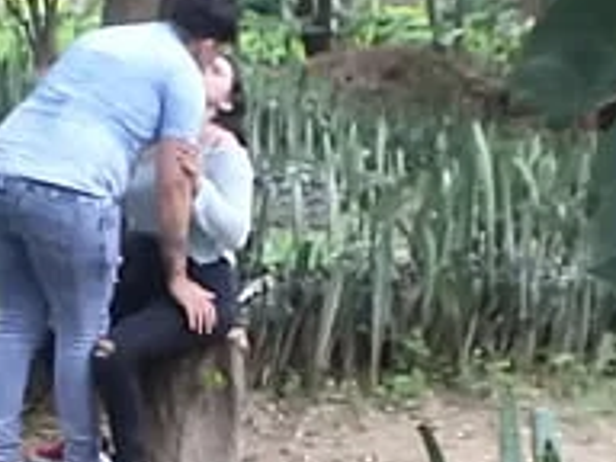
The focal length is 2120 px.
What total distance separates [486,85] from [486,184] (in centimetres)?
482

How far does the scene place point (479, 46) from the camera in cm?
1597

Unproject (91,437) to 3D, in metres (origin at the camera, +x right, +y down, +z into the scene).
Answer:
(-0.50, 0.48, 4.89)

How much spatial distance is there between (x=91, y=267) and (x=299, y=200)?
8.17 feet

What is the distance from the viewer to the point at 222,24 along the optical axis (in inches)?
182

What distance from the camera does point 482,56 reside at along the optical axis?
13.7 meters

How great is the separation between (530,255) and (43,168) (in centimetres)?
194

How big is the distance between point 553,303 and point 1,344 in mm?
1825

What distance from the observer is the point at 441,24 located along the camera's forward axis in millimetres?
17383

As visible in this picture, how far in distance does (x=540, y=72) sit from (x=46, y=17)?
472 inches

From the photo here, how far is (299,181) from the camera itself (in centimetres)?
743

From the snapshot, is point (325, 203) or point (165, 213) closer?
point (165, 213)

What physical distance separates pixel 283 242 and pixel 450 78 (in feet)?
16.3

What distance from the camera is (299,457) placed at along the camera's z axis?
5.43 metres

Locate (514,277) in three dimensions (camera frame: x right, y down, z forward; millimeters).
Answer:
(577, 132, 6025)

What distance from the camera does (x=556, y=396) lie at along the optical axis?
6.01 meters

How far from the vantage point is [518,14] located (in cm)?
1692

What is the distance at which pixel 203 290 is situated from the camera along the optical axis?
4959 mm

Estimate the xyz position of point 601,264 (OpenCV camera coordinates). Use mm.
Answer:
(71, 8, 526)
